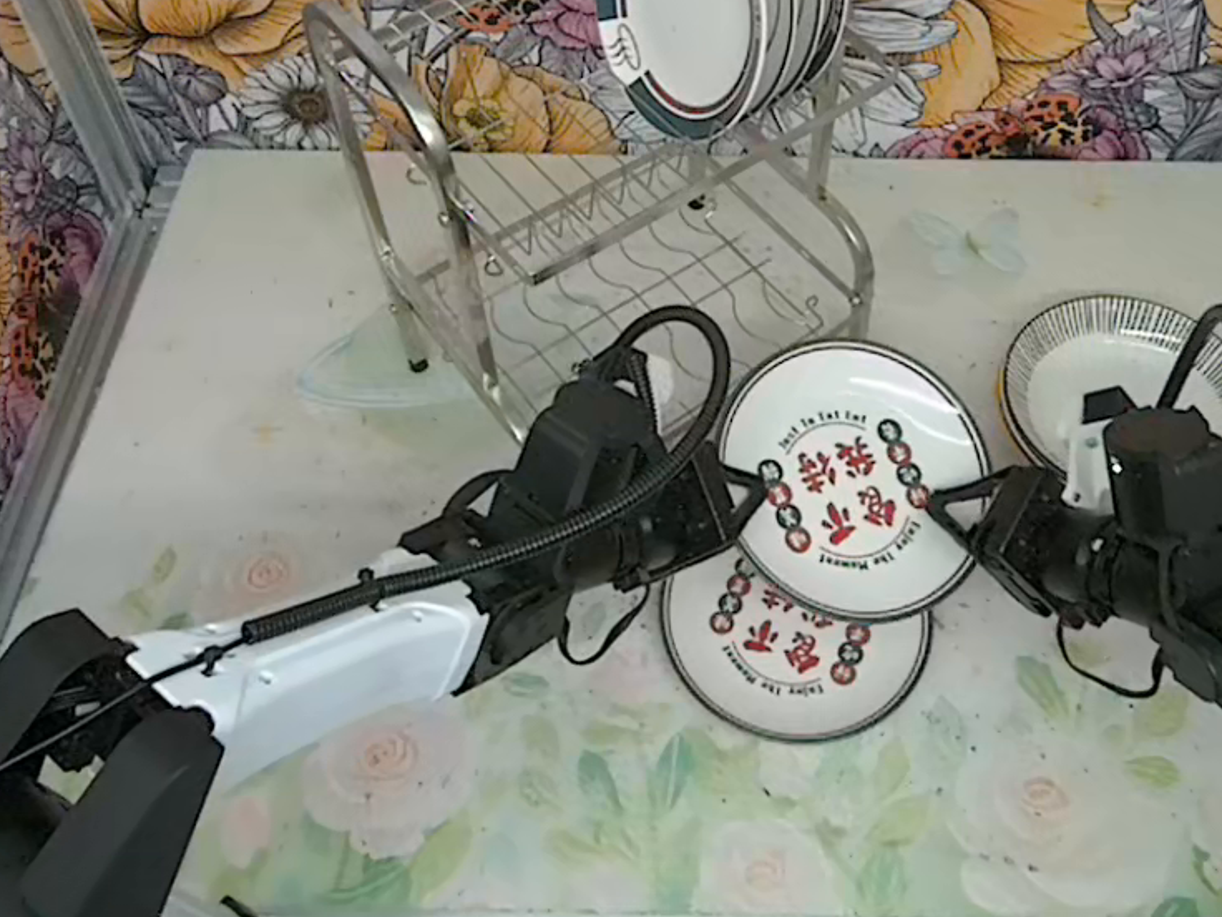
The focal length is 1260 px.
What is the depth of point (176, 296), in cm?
114.6
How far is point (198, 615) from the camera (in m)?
0.945
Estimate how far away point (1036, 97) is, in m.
1.223
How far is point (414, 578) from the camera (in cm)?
61.2
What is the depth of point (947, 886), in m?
0.824
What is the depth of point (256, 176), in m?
1.253
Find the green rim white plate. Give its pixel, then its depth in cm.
(698, 9), 80.9 cm
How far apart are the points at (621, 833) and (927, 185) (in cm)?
67.8
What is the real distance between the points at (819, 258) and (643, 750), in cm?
41.1
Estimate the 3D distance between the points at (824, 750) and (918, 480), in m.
0.199
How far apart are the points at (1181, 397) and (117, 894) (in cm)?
63.3
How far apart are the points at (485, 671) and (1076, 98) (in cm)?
84.0
